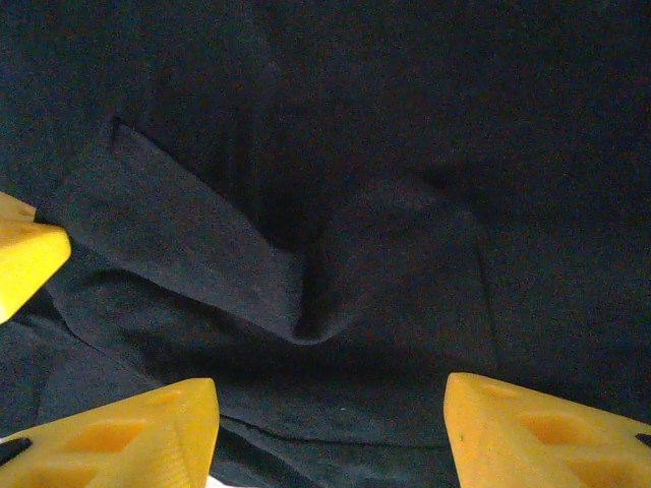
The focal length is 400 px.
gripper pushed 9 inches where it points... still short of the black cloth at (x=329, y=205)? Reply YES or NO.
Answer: NO.
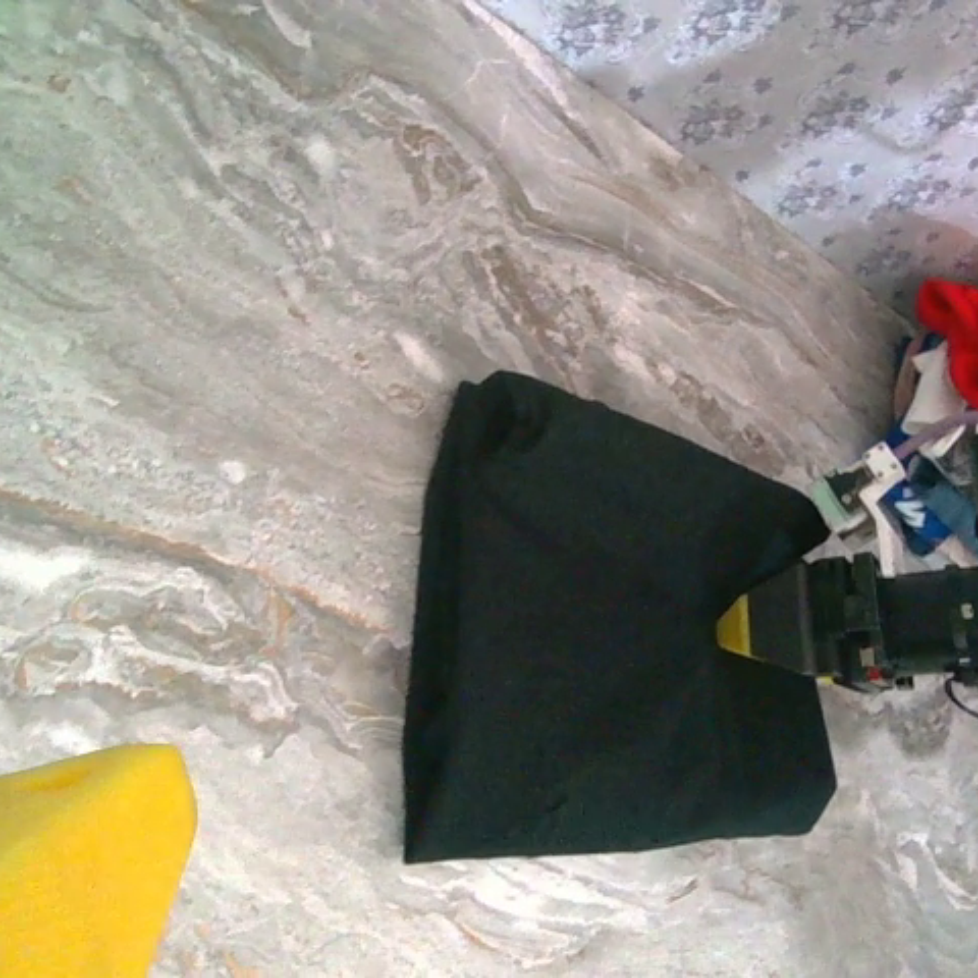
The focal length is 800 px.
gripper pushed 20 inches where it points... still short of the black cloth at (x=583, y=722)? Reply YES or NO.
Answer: NO.
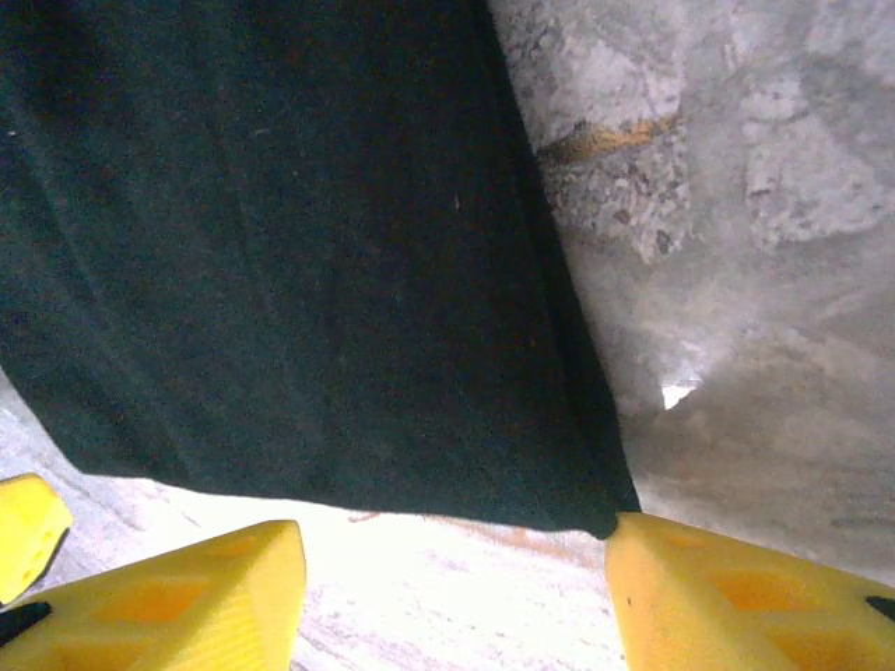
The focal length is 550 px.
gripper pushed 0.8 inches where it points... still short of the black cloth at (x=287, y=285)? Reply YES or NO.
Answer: YES.
